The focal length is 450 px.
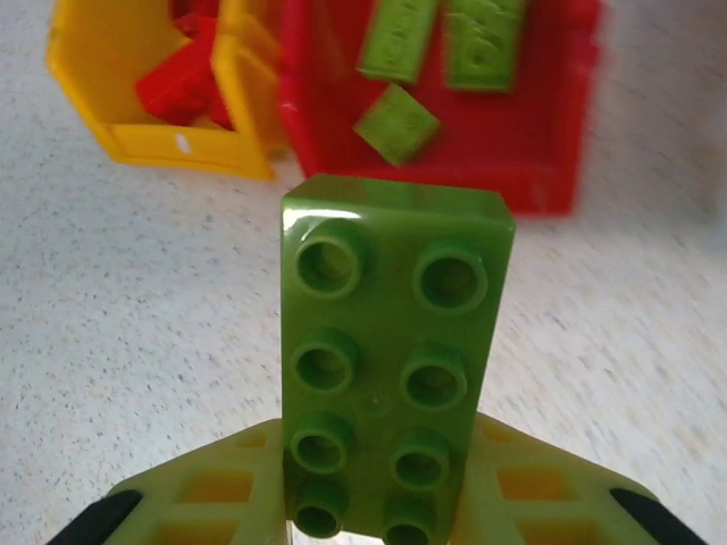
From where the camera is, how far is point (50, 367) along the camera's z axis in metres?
0.328

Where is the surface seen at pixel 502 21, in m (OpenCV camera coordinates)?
(0.062, -0.116, 0.199)

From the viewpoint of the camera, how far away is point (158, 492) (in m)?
0.062

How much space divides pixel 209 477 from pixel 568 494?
52 millimetres

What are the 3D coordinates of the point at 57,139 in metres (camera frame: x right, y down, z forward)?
(-0.239, -0.107, 0.341)

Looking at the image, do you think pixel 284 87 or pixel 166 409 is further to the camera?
pixel 166 409

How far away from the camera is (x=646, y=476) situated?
7.84 inches

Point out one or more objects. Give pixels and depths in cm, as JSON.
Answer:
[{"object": "green lego", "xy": [391, 363], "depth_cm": 6.3}]

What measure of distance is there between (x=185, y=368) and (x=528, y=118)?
251 mm

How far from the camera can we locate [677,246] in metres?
0.201

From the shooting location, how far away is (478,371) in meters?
0.063

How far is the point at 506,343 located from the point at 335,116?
0.462ft

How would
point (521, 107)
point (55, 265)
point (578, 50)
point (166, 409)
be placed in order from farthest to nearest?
point (55, 265), point (166, 409), point (521, 107), point (578, 50)

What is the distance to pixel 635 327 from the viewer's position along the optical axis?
204mm

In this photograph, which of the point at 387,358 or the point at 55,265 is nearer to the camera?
the point at 387,358

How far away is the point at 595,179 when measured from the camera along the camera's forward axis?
213mm

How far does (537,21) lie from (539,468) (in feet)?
0.744

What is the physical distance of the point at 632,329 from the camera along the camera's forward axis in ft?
0.671
